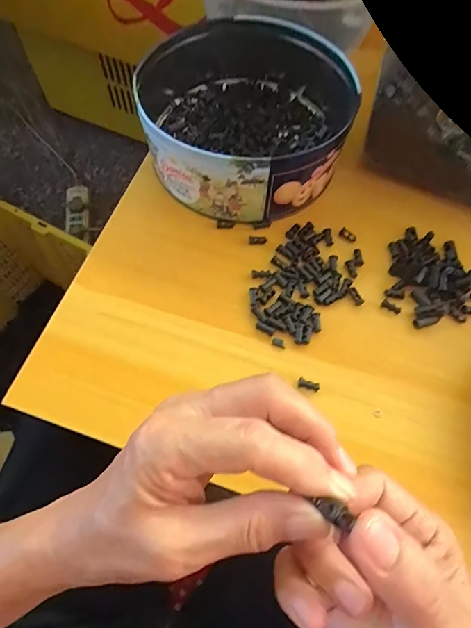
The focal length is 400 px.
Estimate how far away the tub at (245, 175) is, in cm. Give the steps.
Edge pixels: (132, 93), (361, 93)
Physical span ≈ 22.3 cm
Span in the image = 361 - 132 = 229 px
Distance from the camera = focal length * physical span / span in the image = 400 * 22.3 / 229 = 39.0 cm
